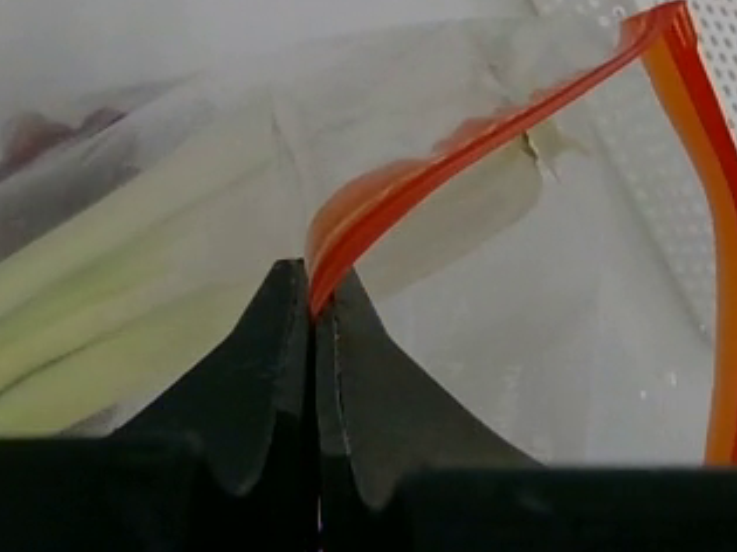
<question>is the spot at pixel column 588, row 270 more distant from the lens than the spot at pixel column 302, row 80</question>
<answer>Yes</answer>
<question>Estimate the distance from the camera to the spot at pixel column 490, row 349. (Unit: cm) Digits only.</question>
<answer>44.9</answer>
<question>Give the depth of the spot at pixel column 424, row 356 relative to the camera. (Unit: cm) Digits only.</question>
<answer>43.0</answer>
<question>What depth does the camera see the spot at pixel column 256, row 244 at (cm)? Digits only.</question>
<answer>38.8</answer>
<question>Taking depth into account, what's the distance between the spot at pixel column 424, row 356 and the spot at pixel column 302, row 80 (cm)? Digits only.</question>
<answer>13.9</answer>
